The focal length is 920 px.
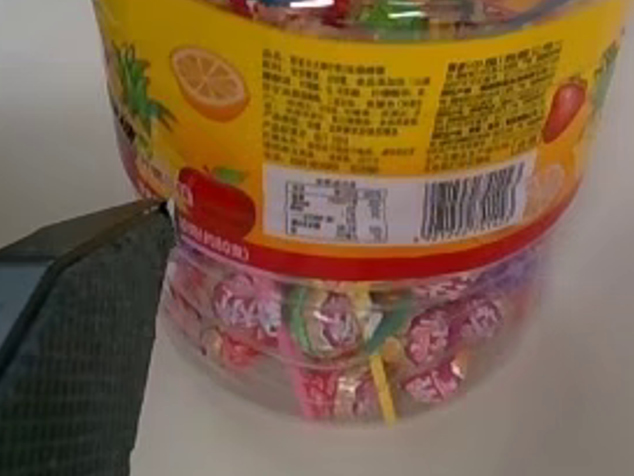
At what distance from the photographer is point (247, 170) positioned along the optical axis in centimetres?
18.3

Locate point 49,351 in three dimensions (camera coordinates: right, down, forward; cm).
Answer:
(-2.0, 0.8, 7.4)

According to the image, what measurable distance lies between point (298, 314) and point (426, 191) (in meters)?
0.056

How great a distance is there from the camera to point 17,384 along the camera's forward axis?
0.225 ft

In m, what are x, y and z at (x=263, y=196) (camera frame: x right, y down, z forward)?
(-0.010, -0.009, 0.187)

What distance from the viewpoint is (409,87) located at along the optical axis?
162mm

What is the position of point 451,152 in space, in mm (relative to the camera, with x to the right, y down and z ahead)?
(26, -17, 175)

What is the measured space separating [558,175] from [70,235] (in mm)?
136

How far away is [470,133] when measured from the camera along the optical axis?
0.567 ft

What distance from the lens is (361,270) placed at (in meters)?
0.201

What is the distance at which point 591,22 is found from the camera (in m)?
0.167

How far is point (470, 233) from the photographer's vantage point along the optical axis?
19.6cm

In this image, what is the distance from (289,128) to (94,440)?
9.9 centimetres

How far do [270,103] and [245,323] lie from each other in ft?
0.267

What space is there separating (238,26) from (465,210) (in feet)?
0.201

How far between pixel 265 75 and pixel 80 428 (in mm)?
97

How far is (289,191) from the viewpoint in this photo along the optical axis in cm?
18.4

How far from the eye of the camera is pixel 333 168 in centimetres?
17.7
